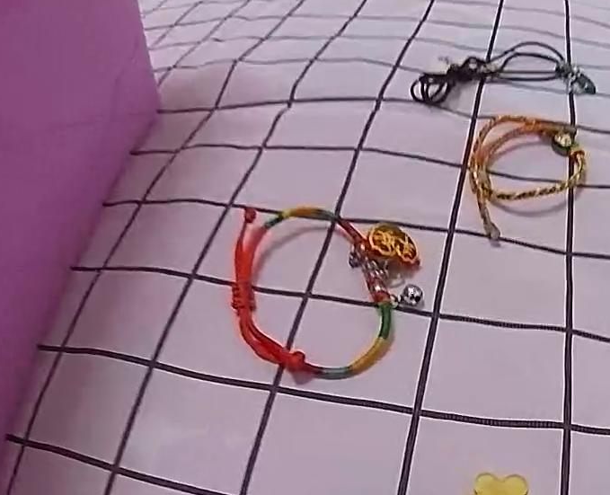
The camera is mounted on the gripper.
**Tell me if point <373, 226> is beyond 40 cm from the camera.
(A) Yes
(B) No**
(B) No

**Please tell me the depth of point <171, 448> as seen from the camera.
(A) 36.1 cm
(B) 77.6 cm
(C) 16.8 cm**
(C) 16.8 cm

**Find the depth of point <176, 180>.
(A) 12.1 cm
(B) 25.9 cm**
(B) 25.9 cm

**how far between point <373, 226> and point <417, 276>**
2.5 cm

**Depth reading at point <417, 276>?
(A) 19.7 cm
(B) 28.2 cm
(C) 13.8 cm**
(A) 19.7 cm

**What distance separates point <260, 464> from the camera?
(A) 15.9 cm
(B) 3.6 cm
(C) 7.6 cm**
(A) 15.9 cm

